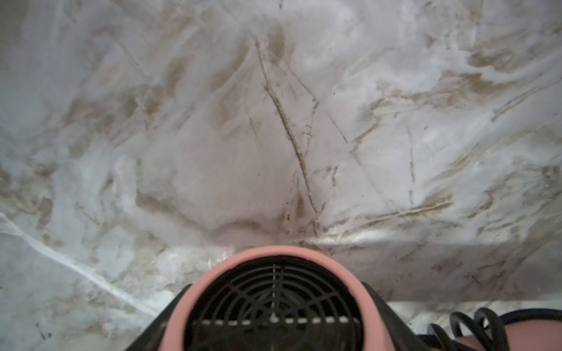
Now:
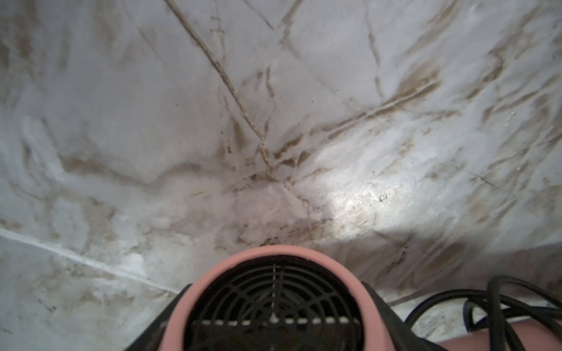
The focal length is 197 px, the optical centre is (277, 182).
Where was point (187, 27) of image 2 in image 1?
[286, 126]
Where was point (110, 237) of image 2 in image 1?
[150, 271]
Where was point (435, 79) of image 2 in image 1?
[449, 200]
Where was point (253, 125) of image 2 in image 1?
[314, 202]
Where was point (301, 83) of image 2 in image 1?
[357, 181]
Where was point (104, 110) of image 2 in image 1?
[196, 165]
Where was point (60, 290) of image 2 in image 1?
[69, 317]
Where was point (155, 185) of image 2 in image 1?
[214, 233]
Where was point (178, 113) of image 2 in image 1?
[257, 181]
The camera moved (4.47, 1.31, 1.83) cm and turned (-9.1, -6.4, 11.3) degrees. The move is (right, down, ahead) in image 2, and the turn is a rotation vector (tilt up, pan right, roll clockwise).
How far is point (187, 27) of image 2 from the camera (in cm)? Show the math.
Match in image 1: (286, 126)
Lens distortion: small, but non-square pixels can throw off triangulation
Depth by eye ~ 7.9 cm
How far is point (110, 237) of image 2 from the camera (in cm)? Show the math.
Match in image 1: (150, 271)
Lens distortion: small
Corrected for the turn = (150, 271) rotated by (9.1, 6.4, -11.3) degrees = (200, 250)
Parallax in x = 200 - 110 = 90 px
Pixels from centre = 200 - 277 = -77 px
Depth = (focal length * move right - pixels from centre * move ahead) / parallax = (197 * 4.47 - (-77) * 1.83) / 90 = (880.59 - (-140.91)) / 90 = 1021.5 / 90 = 11.3 cm
